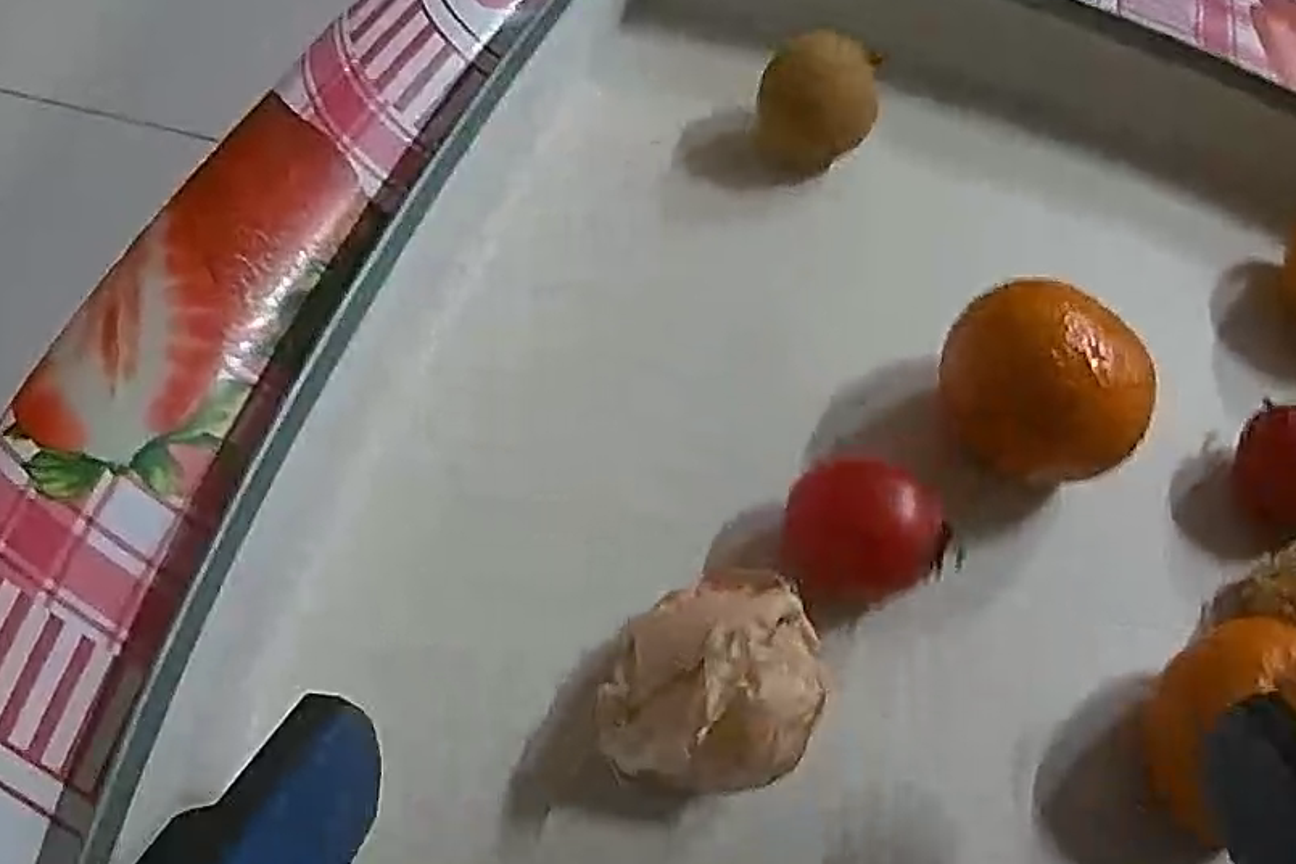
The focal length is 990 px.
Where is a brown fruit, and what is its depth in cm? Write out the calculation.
Pixel: (817, 102)
Edge pixels: (754, 104), (879, 104)
Apparent size = 879 − 754 = 125 px
True size ≈ 2.7 cm
Depth = focal length × true size ÷ apparent size = 990 × 2.7 ÷ 125 = 21.4 cm
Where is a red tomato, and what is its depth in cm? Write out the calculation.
Pixel: (865, 528)
Edge pixels: (784, 527), (947, 527)
Apparent size = 947 − 784 = 163 px
True size ≈ 2.5 cm
Depth = focal length × true size ÷ apparent size = 990 × 2.5 ÷ 163 = 15.2 cm
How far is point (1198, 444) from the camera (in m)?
0.19
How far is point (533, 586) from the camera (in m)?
0.15
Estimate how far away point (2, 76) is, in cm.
87.2
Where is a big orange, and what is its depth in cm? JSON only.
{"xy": [1045, 380], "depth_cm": 15.2}
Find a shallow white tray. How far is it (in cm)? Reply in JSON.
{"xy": [527, 356], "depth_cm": 17.5}
